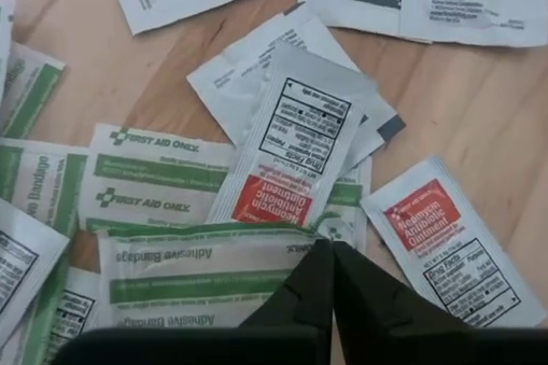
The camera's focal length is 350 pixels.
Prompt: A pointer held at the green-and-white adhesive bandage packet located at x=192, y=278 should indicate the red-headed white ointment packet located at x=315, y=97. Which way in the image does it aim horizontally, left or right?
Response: Right.

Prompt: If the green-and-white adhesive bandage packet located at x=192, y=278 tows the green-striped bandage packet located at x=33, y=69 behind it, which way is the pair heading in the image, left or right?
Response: Right.

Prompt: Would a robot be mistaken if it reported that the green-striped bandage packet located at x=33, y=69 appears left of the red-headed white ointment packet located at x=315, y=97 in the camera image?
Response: No.

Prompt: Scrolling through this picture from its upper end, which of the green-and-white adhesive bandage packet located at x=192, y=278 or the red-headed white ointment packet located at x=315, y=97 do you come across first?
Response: The red-headed white ointment packet.

